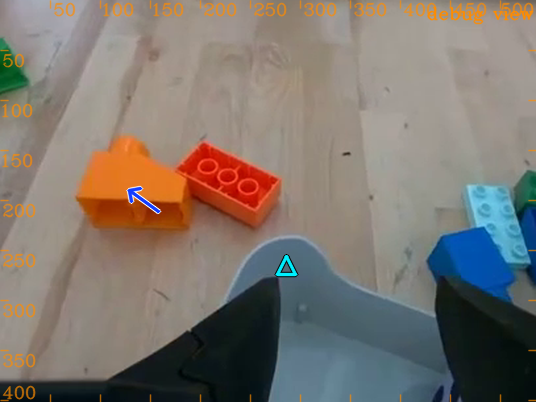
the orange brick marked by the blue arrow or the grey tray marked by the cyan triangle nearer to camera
The grey tray.
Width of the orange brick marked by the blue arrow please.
Approximately 6.3 centimeters.
